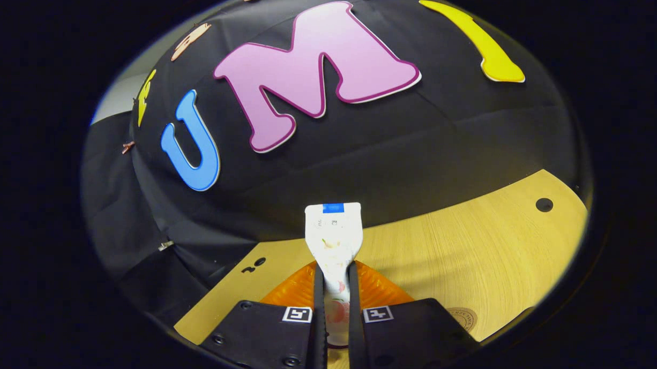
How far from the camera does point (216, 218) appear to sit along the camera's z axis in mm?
563

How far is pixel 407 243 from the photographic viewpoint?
326mm

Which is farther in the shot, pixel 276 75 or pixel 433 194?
pixel 433 194

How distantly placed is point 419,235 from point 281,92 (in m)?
0.438

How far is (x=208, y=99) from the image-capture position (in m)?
0.304

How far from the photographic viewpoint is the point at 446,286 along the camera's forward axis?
176 millimetres

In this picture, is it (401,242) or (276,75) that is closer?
(276,75)

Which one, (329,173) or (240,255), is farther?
(240,255)

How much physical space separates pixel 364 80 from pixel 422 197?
0.295 metres

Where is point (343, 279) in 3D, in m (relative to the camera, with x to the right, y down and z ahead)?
(0.011, 0.079, 0.108)

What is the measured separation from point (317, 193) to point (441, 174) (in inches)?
10.95

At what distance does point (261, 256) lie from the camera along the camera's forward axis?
56.6 cm

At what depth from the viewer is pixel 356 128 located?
0.289 m

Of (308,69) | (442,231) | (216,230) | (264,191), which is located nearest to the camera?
(308,69)

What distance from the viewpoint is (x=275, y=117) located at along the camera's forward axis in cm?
30.1

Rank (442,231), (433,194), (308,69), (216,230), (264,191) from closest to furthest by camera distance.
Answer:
(308,69) → (442,231) → (433,194) → (264,191) → (216,230)

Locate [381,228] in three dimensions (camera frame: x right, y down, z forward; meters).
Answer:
(0.139, 0.130, 0.421)

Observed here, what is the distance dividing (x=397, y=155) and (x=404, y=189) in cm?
9.0

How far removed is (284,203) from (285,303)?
37.5cm

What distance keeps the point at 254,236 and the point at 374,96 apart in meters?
0.657

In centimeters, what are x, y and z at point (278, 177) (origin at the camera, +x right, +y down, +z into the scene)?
(-11.4, -1.8, 38.5)

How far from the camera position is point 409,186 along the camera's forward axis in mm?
331

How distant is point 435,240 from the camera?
28.4 centimetres
